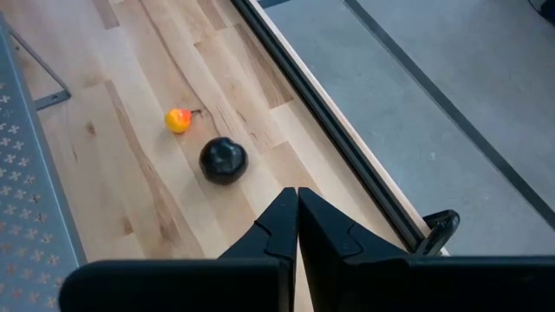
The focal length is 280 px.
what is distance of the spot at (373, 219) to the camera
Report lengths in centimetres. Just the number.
35.4
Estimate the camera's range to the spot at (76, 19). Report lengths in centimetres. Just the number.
44.6
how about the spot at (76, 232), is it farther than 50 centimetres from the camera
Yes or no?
no
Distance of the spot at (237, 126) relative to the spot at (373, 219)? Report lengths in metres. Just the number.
0.216
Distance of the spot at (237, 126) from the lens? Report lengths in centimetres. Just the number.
39.2
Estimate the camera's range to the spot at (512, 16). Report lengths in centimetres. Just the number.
188.6
